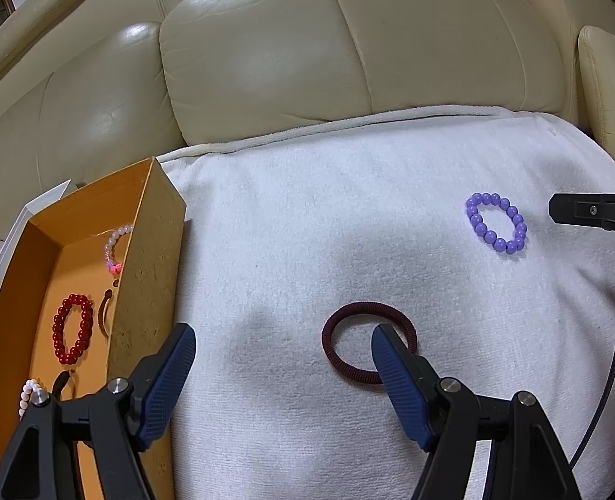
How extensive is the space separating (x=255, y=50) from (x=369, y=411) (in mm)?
366

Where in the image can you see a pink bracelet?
(115, 244)

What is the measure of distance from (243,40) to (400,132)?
217mm

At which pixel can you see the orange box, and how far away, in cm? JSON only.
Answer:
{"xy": [150, 268], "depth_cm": 17.0}

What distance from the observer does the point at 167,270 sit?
0.192 metres

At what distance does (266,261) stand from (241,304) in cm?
3.6

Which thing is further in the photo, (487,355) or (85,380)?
(85,380)

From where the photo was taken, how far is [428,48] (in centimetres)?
26.9

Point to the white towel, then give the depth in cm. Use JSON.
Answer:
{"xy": [329, 211], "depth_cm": 22.5}

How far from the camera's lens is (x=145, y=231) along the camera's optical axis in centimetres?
17.1

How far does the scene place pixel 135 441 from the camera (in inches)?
2.07

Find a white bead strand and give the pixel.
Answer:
[28, 393]

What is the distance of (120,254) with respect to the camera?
8.94 inches

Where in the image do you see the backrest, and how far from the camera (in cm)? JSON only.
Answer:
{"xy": [282, 46], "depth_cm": 27.6}

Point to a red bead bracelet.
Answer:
[72,329]

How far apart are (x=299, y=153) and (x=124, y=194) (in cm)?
17.9

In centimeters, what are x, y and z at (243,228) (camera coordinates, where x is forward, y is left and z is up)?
(23.1, 5.2, 1.8)

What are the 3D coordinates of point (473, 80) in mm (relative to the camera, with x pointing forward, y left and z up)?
(289, -226, 223)

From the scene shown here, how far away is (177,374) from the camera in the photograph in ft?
0.282

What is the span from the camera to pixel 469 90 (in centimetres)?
29.6

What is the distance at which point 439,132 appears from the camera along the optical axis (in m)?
0.284

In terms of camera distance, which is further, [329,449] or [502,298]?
[502,298]

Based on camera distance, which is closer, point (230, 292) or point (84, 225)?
point (230, 292)
